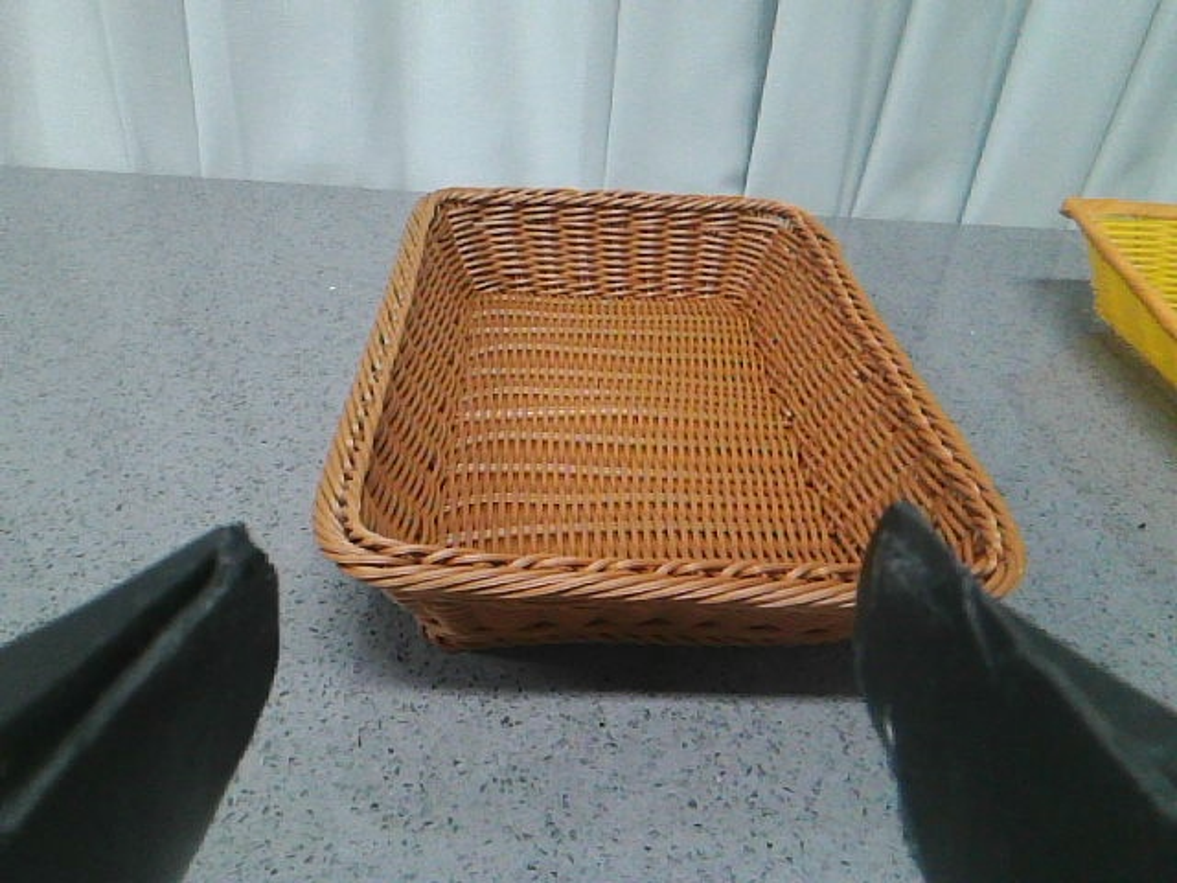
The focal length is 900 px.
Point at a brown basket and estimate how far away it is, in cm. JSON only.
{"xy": [639, 418], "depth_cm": 45.6}
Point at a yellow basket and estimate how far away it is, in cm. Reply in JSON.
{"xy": [1109, 221], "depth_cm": 59.1}
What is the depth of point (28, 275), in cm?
55.5
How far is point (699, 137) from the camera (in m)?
0.715
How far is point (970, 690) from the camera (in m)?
0.083
